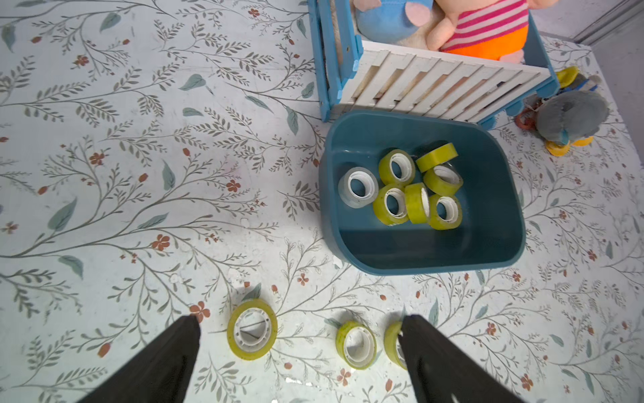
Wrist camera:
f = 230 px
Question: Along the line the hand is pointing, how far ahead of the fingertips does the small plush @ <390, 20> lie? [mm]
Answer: 258

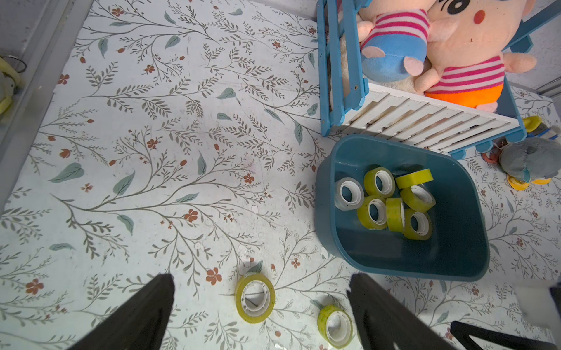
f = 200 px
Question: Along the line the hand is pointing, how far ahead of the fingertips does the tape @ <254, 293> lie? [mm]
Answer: 94

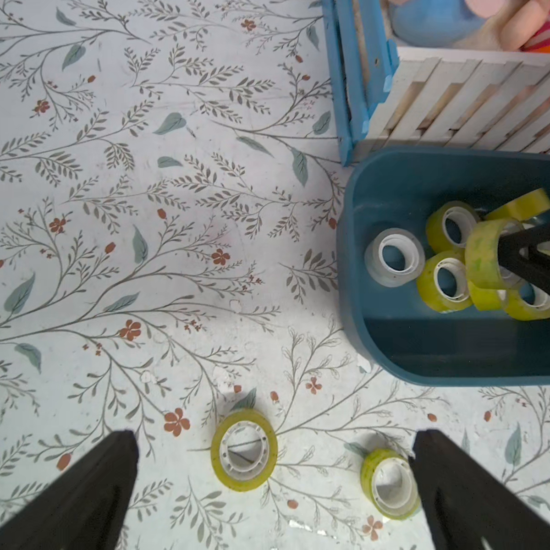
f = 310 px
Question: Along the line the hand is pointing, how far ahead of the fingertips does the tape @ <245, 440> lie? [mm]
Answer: 94

